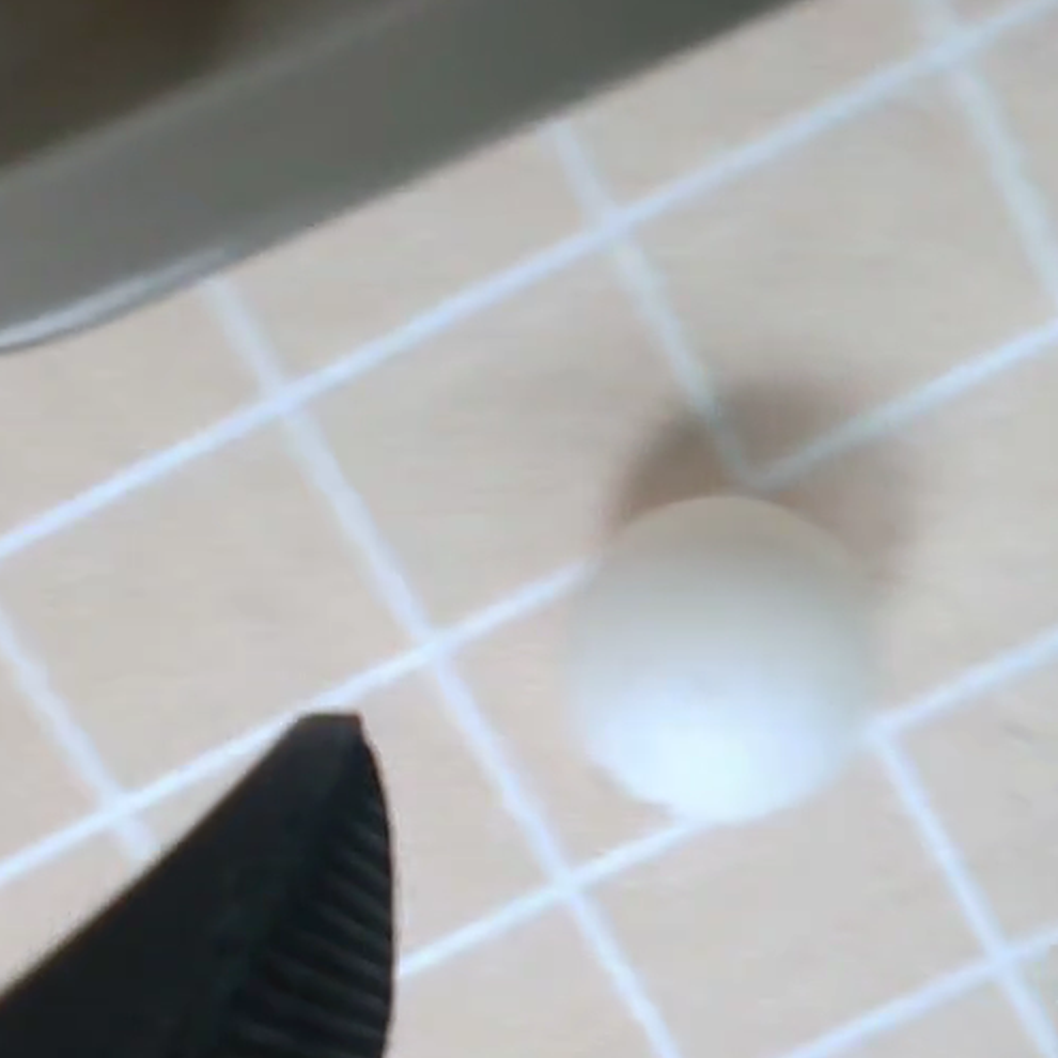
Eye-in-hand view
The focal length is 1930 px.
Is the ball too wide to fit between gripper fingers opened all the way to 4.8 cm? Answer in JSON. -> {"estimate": false}
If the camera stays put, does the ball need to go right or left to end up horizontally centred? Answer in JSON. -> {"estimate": "left"}
